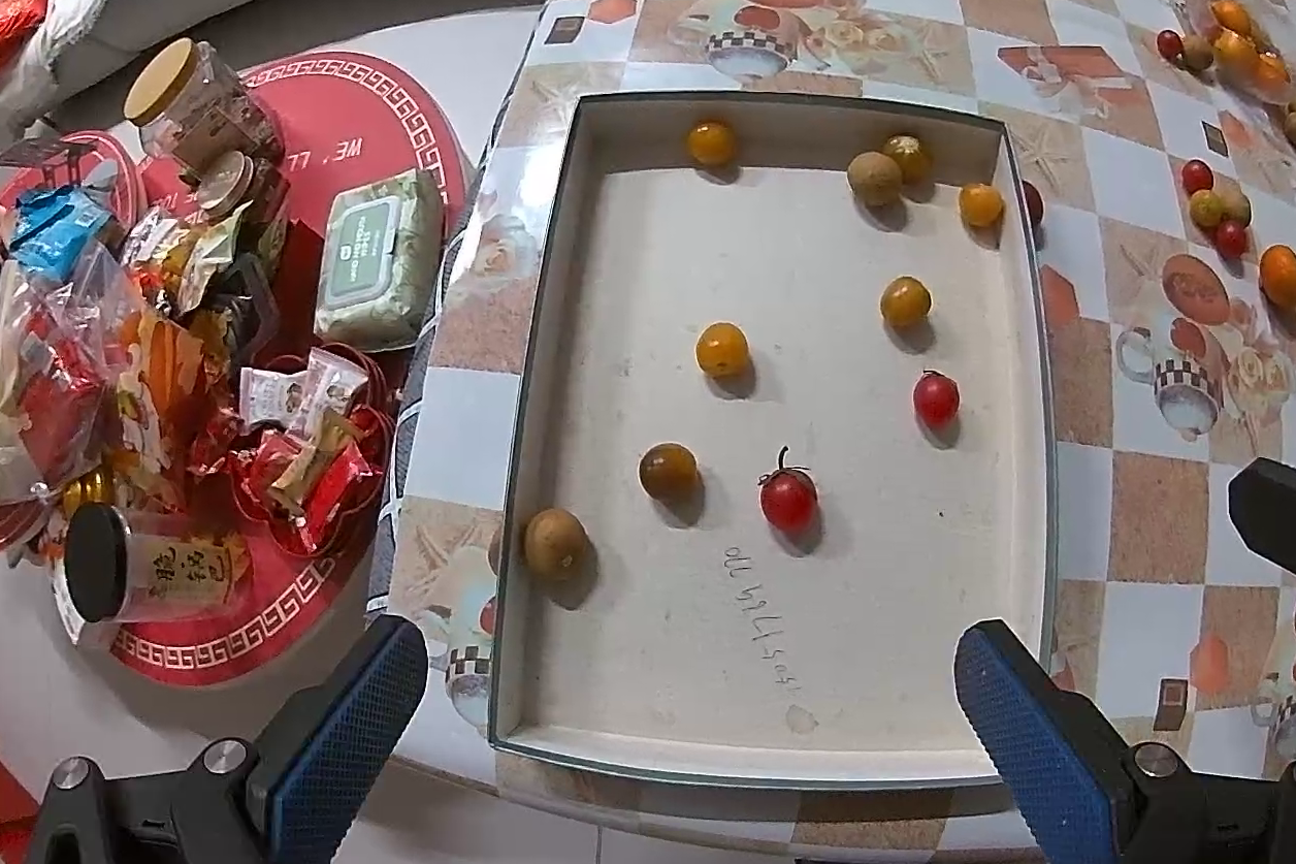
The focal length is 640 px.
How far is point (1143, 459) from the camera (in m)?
0.25
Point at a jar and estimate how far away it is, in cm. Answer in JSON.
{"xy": [191, 107], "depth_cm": 44.2}
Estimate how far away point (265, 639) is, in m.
0.48
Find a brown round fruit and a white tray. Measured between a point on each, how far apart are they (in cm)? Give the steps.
Brown round fruit: pixel (557, 545), depth ≈ 24.0 cm
White tray: pixel (638, 671), depth ≈ 24.8 cm
Difference in the image plane ≈ 6.2 cm
Depth difference = 24.8 - 24.0 = 0.8 cm
Total distance = sqrt(difference in the image plane^2 + depth difference^2) = sqrt(6.2^2 + 0.8^2) = 6.3 cm
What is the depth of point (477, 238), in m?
0.30
